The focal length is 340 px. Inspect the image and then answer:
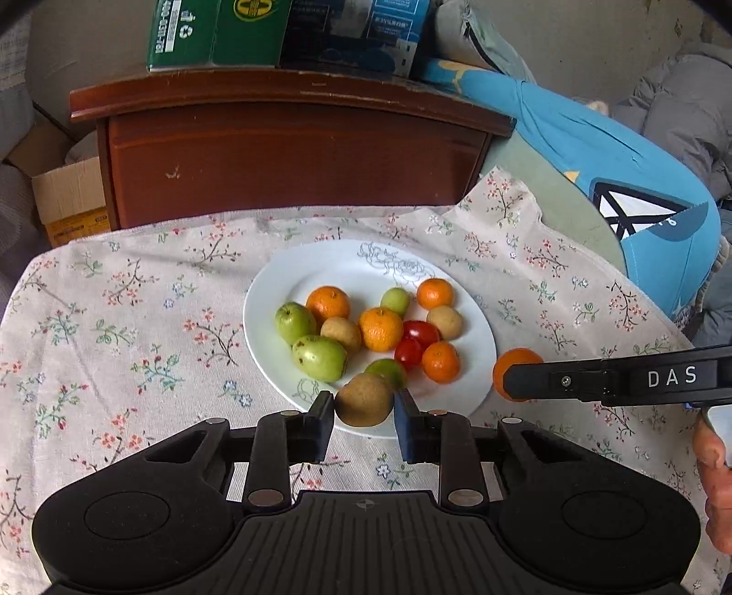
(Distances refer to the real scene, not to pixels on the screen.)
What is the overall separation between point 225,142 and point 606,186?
1.272ft

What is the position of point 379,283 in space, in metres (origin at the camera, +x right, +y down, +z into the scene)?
(0.010, -0.031, 0.313)

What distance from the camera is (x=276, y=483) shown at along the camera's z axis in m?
0.066

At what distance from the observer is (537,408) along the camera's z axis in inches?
9.77

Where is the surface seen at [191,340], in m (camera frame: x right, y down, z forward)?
(-0.128, 0.018, 0.226)

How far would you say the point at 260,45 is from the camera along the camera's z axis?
20.1 cm

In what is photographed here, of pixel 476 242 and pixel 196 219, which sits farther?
pixel 476 242

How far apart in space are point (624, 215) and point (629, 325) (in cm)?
11.5

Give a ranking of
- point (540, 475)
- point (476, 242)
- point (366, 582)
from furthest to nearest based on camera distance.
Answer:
point (476, 242) > point (540, 475) > point (366, 582)

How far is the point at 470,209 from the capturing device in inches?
17.05

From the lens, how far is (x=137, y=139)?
21.6 cm

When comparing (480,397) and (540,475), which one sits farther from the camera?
(480,397)

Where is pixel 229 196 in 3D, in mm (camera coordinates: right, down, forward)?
(-137, -120, 305)

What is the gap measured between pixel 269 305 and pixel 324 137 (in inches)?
7.06

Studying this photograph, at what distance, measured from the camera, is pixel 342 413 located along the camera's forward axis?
14.8cm

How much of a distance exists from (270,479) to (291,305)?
16.8 centimetres

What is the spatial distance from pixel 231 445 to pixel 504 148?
18.20 inches

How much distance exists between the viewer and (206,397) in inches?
7.82

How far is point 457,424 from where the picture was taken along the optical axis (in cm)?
9.9

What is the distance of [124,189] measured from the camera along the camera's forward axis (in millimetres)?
242

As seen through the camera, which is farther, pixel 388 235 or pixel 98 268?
pixel 388 235

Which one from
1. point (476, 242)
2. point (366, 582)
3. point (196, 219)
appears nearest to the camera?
point (366, 582)

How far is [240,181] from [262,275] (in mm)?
111
